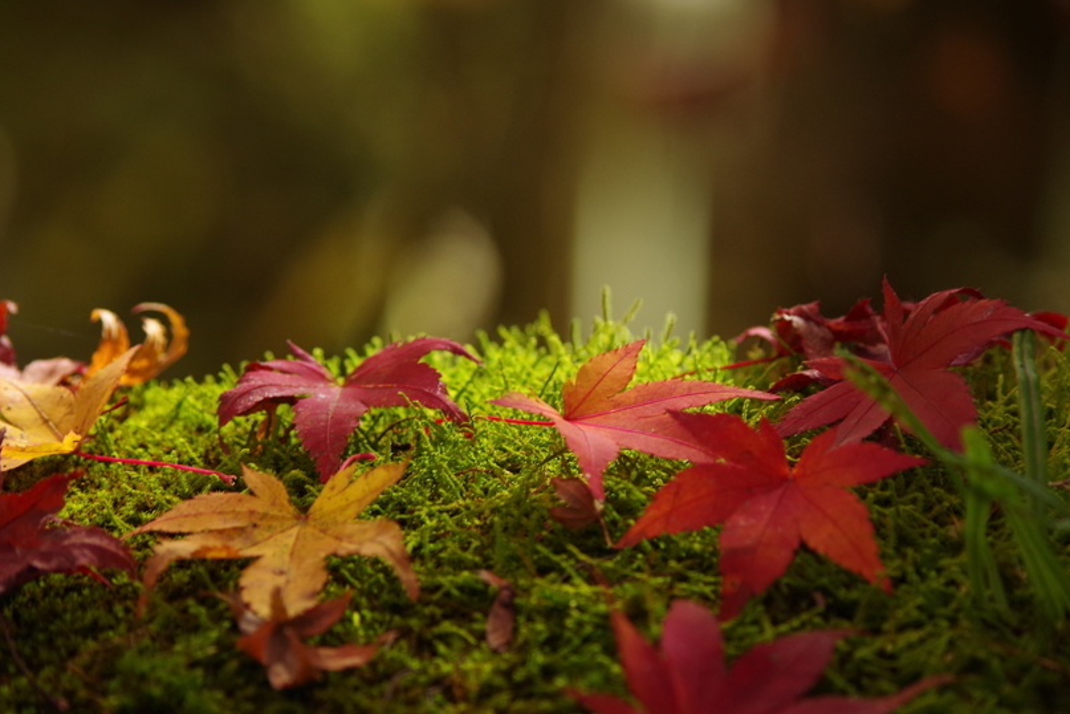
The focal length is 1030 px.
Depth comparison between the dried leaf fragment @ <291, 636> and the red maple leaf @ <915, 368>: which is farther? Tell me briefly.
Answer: The farther one is the red maple leaf.
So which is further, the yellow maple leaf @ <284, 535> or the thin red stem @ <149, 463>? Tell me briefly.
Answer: The thin red stem, it's more distant.
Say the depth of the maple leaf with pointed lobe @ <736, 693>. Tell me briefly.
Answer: About 14.4 cm from the camera.
